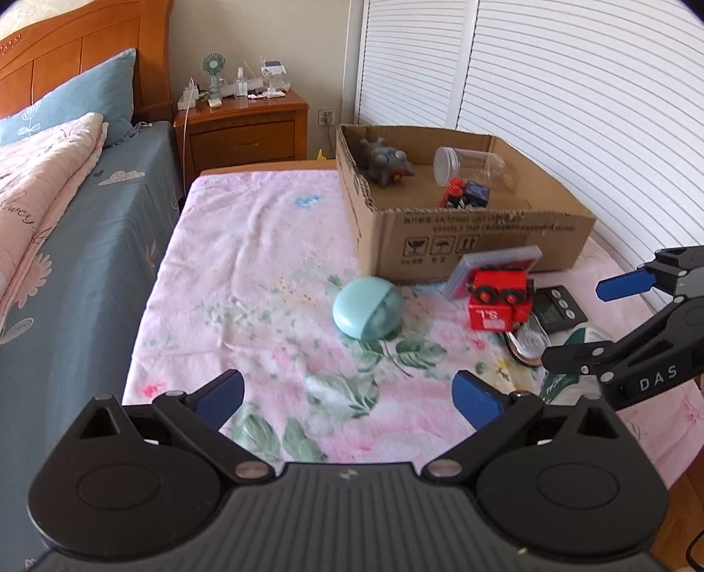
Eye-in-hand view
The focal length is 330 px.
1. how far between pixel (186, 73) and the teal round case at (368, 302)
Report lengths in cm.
The teal round case at (368, 302) lies at a distance from pixel (186, 73) of about 138.6cm.
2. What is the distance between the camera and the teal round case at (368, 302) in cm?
The estimated depth of the teal round case at (368, 302) from the camera is 24.5cm.
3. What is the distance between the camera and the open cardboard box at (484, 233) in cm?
Looking through the camera, the open cardboard box at (484, 233) is about 25.9cm away.
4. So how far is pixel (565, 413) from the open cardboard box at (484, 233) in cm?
A straight line from pixel (565, 413) to the open cardboard box at (484, 233) would be 21.2cm long.
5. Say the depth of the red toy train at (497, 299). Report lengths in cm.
The estimated depth of the red toy train at (497, 299) from the camera is 22.7cm.
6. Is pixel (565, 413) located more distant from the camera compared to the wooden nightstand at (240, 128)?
nope
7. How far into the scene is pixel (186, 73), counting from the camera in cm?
The photo places pixel (186, 73) at a depth of 101.0cm.
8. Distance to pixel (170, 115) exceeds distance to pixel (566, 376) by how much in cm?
The extra depth of pixel (170, 115) over pixel (566, 376) is 80.3cm.
